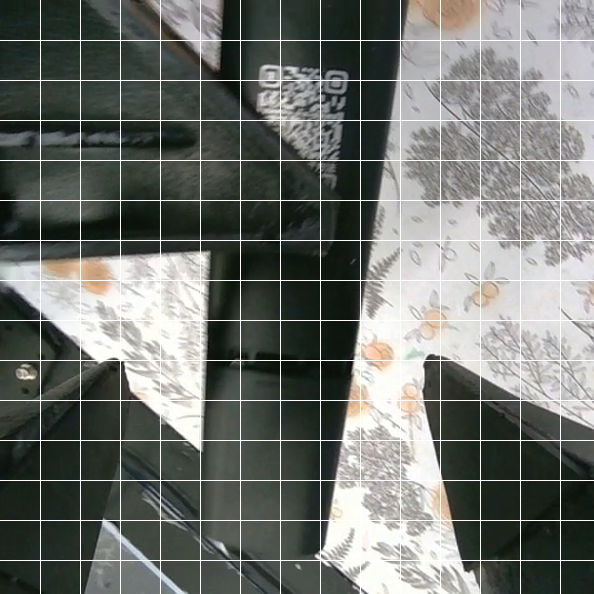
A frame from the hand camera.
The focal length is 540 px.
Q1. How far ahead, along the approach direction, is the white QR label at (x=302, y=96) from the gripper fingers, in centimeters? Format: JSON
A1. {"value_cm": 2.4}

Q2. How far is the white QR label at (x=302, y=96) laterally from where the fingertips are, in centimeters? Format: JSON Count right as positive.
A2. {"right_cm": 0.6}

